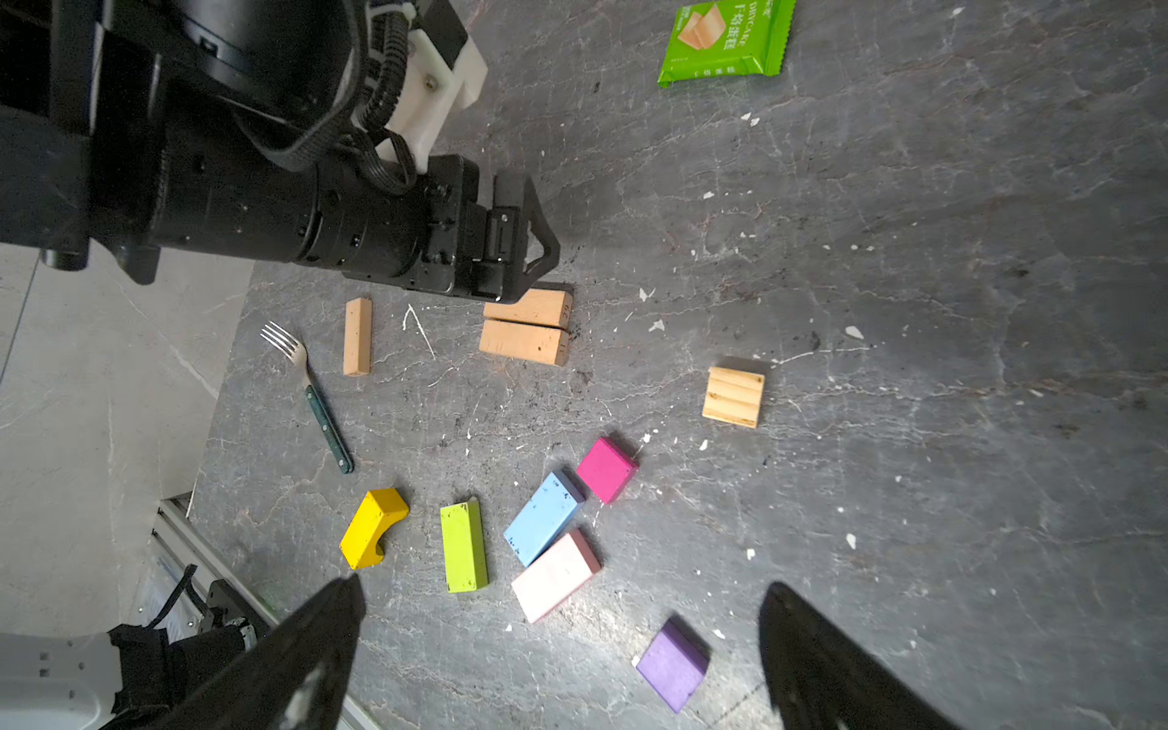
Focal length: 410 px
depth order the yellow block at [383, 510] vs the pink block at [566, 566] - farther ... yellow block
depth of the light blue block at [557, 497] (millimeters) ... 283
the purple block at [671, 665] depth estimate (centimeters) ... 23.2
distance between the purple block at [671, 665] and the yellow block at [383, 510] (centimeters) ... 24.7
